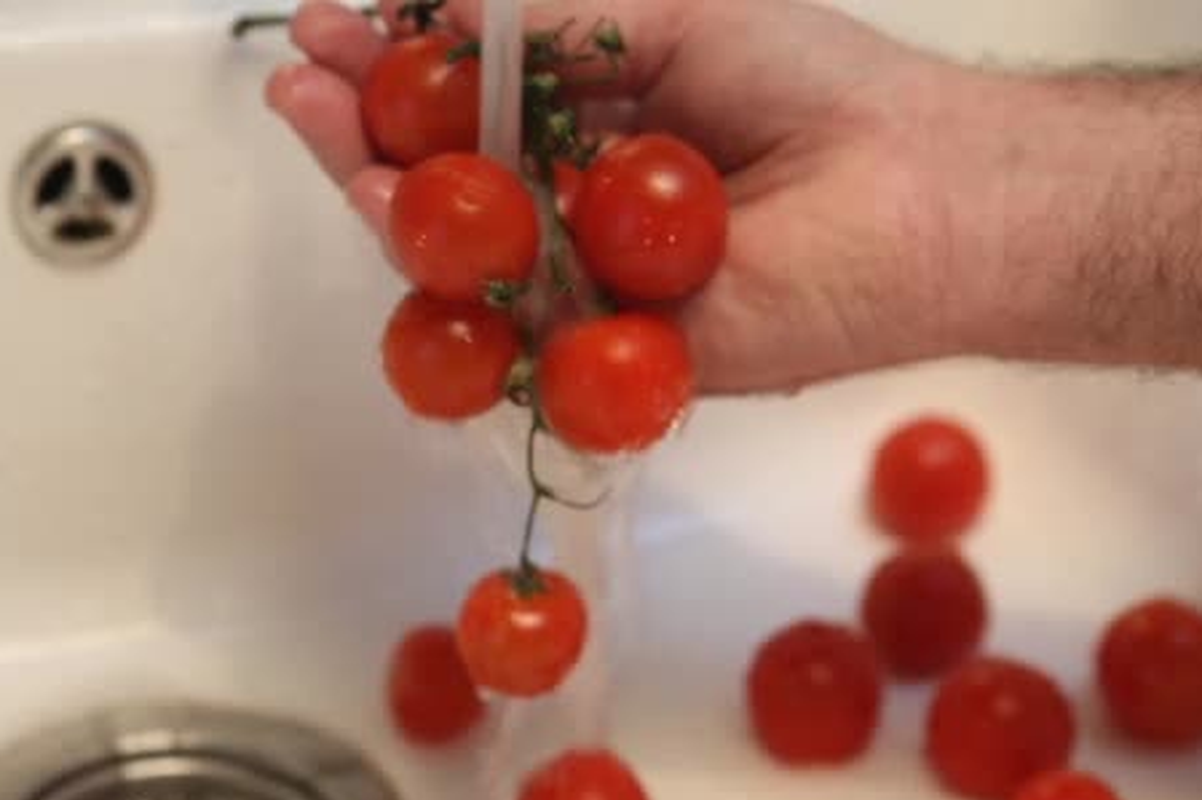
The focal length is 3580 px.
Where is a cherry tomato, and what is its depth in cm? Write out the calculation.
Pixel: (651, 218)
Edge pixels: (651, 135), (651, 301)
Size in pixels = 301 - 135 = 166 px
Actual size: about 3.0 cm
Distance from the camera = focal length * actual size / size in pixels = 3580 * 3.0 / 166 = 64.7 cm
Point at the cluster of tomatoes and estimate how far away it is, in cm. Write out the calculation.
Pixel: (534, 306)
Edge pixels: (534, 38), (539, 691)
Size in pixels = sqrt((539 - 534)^2 + (691 - 38)^2) = 653 px
Actual size: about 11.7 cm
Distance from the camera = focal length * actual size / size in pixels = 3580 * 11.7 / 653 = 64.1 cm
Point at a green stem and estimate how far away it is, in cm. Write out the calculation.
Pixel: (534, 501)
Edge pixels: (528, 576), (536, 408)
Size in pixels = sqrt((536 - 528)^2 + (576 - 408)^2) = 168 px
Actual size: about 3.1 cm
Distance from the camera = focal length * actual size / size in pixels = 3580 * 3.1 / 168 = 66.1 cm
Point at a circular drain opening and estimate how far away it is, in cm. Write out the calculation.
Pixel: (81, 193)
Edge pixels: (44, 258), (119, 129)
Size in pixels = sqrt((119 - 44)^2 + (258 - 129)^2) = 149 px
Actual size: about 3.0 cm
Distance from the camera = focal length * actual size / size in pixels = 3580 * 3.0 / 149 = 72.1 cm
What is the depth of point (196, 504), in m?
0.760
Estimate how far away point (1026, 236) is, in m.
0.682
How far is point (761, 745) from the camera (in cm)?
73.6
